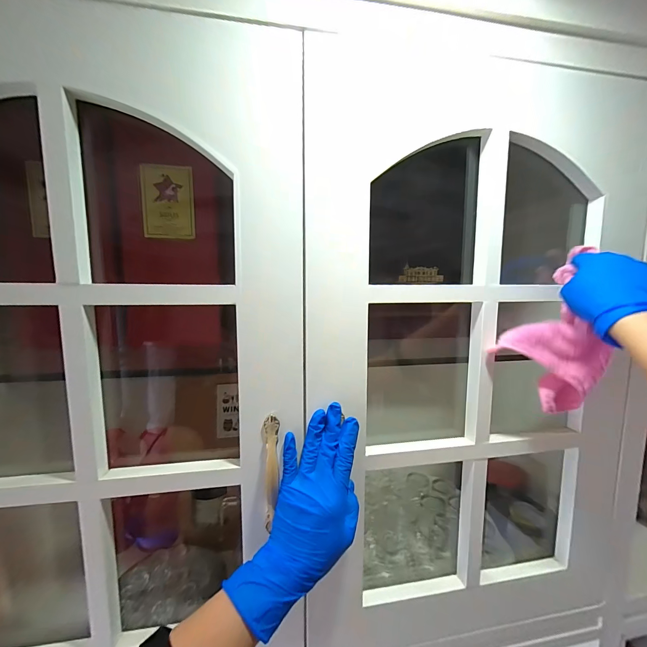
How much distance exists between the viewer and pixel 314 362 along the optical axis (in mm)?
355

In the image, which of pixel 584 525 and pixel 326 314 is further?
pixel 584 525

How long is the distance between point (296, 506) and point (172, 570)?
307mm

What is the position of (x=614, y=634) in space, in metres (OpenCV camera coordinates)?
(0.453, 0.483, 0.488)

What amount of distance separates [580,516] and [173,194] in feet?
2.454

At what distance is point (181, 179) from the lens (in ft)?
1.501

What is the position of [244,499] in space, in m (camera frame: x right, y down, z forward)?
(-0.090, 0.201, 0.357)

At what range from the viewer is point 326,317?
13.82 inches

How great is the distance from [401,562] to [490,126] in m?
0.651

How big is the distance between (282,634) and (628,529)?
20.72 inches

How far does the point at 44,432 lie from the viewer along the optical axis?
0.466m

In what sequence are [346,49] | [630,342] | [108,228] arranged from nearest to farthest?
[630,342], [346,49], [108,228]

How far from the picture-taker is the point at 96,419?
32.6 cm

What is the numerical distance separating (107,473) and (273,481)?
17.8 centimetres

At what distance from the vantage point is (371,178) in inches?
13.41

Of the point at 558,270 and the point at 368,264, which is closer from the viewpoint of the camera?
the point at 368,264

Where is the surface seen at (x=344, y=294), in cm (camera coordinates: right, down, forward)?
(2.4, -3.3, 35.0)

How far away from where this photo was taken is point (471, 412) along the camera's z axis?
1.337ft

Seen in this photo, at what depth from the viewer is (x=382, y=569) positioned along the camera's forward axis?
519mm

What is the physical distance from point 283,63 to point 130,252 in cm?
33.0

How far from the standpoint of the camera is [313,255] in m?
0.339

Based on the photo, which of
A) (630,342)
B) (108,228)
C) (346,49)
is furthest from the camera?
(108,228)

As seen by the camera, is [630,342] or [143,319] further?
[143,319]
